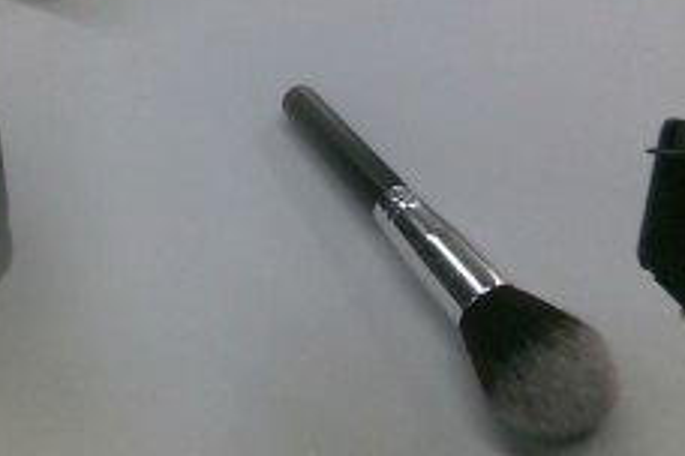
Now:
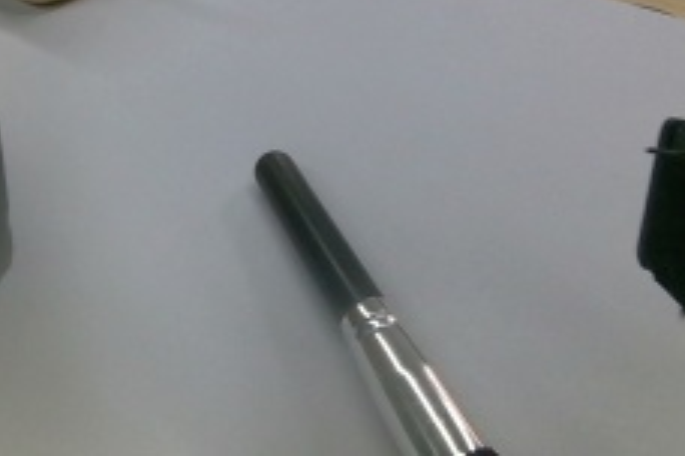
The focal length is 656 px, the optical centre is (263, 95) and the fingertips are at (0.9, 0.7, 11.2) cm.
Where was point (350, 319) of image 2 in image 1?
[380, 205]
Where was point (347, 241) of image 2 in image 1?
[372, 149]
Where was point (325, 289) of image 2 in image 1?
[356, 190]
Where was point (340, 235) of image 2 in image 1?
[366, 145]
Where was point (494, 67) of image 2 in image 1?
[489, 25]
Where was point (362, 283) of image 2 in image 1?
[388, 179]
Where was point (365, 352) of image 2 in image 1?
[397, 229]
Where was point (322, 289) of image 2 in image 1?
[353, 190]
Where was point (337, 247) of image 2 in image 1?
[364, 154]
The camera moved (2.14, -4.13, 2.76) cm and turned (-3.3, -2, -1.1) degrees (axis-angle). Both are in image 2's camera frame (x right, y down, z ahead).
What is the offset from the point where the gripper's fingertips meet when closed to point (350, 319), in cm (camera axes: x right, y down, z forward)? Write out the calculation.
Same point in image 1: (380, 205)
Lens distortion: small
Corrected for the turn = (380, 205) rotated by (3.3, 2, 1.1) degrees = (401, 170)
Shift in y = 170 − 319 = -149 px
Pixels from centre = 170 − 95 = 75 px
Depth = (focal length × move down − pixels from centre × move ahead) / shift = (656 × (-4.13) − 75 × 2.76) / (-149) = (-2709.28 − 207) / (-149) = -2916.28 / (-149) = 19.6 cm
Right of the camera = (x − centre x) × depth / focal length = (350 − 263) × 19.6 / 656 = 2.6 cm
Down from the camera = (y − centre y) × depth / focal length = (319 − 95) × 19.6 / 656 = 6.7 cm
Offset = (right, down, depth) − fingertips = (2.6, 6.7, 19.6) − (0.9, 0.7, 11.2) = (1.7, 6.0, 8.4) cm
Is that point where the fingertips would close? no
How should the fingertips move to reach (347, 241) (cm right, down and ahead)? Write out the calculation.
Same point in image 1: (372, 149)
Lens distortion: small
Corrected for the turn = (372, 149) rotated by (3.3, 2, 1.1) degrees = (395, 114)
Shift in y = 114 − 241 = -127 px
Pixels from centre = 114 − 95 = 19 px
Depth = (focal length × move down − pixels from centre × move ahead) / shift = (656 × (-4.13) − 19 × 2.76) / (-127) = (-2709.28 − 52.44) / (-127) = -2761.72 / (-127) = 21.7 cm
Right of the camera = (x − centre x) × depth / focal length = (347 − 263) × 21.7 / 656 = 2.8 cm
Down from the camera = (y − centre y) × depth / focal length = (241 − 95) × 21.7 / 656 = 4.8 cm
Offset = (right, down, depth) − fingertips = (2.8, 4.8, 21.7) − (0.9, 0.7, 11.2) = (1.9, 4.1, 10.5) cm
Is that point where the fingertips would close? no
